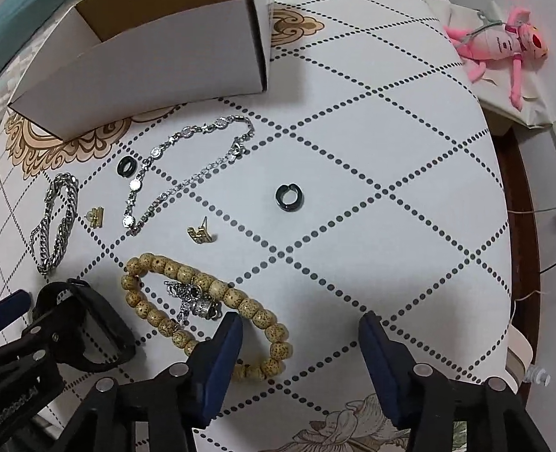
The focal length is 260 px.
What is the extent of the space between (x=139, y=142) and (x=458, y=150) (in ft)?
0.64

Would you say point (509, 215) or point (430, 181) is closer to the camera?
point (430, 181)

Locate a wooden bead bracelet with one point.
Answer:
(218,289)

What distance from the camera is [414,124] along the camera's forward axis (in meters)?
0.13

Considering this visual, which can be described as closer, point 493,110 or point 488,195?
point 488,195

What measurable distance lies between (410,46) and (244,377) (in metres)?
0.24

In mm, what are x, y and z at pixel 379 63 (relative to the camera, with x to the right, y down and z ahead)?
(64, -110, 142)

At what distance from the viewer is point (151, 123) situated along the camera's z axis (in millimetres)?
146

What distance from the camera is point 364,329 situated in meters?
0.10

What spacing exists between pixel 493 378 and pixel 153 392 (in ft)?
0.36

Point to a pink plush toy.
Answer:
(503, 43)

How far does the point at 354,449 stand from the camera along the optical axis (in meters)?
0.10

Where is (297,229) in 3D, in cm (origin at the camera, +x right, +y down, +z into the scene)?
(0.9, 0.2, 12.6)

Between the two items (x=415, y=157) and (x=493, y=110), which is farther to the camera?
(x=493, y=110)

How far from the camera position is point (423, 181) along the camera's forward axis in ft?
0.41

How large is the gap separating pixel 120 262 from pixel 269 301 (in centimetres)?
8.9

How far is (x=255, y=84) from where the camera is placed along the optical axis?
5.32 inches

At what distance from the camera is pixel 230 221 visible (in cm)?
12.9

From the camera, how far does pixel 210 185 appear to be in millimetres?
134
